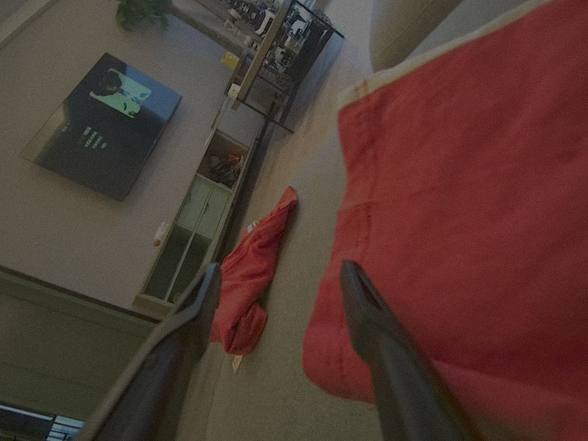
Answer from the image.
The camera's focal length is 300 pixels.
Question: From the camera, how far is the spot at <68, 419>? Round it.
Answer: 2.1 m.

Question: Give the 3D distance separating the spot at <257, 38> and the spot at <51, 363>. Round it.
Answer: 3.1 m.

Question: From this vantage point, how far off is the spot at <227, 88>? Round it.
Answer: 3.0 m.

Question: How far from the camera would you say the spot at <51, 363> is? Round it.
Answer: 2.1 m.

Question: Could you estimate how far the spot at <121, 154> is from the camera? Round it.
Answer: 2.3 m.

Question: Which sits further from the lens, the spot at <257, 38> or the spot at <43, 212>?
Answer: The spot at <257, 38>.

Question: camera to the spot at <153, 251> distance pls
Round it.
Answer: 2.3 m.

